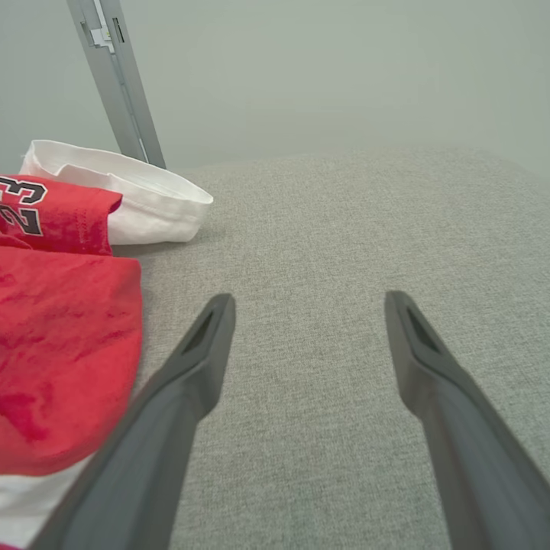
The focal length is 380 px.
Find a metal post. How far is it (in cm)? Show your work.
Pixel: (116, 85)
Opposite edges: (98, 89), (139, 76)
Span in the image = sqrt((139 - 98)^2 + (89 - 76)^2) = 43 px
True span ≈ 7.5 cm
Depth = focal length * true span / span in the image = 380 * 7.5 / 43 = 66.3 cm
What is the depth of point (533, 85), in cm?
72.2
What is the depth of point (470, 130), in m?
0.765
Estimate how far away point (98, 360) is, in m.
0.183
